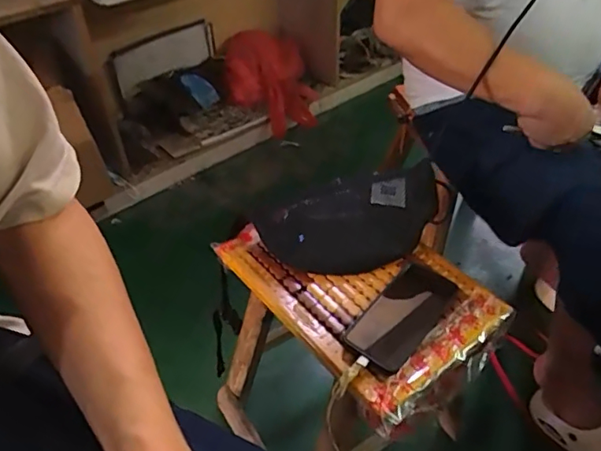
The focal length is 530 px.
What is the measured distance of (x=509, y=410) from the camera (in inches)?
41.90

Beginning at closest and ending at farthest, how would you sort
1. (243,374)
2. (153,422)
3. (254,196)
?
(153,422), (243,374), (254,196)

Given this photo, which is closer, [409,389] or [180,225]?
[409,389]

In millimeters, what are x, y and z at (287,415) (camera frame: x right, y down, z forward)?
(-29, 415, 1152)

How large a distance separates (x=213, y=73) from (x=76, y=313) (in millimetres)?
1481

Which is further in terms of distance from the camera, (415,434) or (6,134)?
(415,434)

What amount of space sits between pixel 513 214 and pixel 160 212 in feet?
3.477

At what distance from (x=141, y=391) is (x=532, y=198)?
2.284 feet

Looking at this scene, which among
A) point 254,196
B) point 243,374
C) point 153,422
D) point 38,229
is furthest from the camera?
point 254,196

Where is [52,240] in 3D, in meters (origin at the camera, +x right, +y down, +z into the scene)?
(-0.177, 0.010, 0.376)

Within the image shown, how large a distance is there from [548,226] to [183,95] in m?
1.223

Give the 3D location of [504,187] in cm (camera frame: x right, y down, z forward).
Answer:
(33.8, -6.3, 87.1)

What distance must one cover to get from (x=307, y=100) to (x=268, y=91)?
17.1 centimetres

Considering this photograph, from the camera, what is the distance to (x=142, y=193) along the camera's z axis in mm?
1578

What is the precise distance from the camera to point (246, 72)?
1.692 metres

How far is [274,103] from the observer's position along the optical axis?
5.542 feet

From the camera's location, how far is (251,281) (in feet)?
2.453

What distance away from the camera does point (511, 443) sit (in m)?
1.012

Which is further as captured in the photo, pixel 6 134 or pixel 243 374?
pixel 243 374

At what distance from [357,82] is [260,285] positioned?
1331 millimetres

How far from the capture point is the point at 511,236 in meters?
0.900

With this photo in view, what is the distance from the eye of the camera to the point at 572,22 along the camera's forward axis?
2.734 feet

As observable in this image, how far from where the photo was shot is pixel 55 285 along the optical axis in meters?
0.369
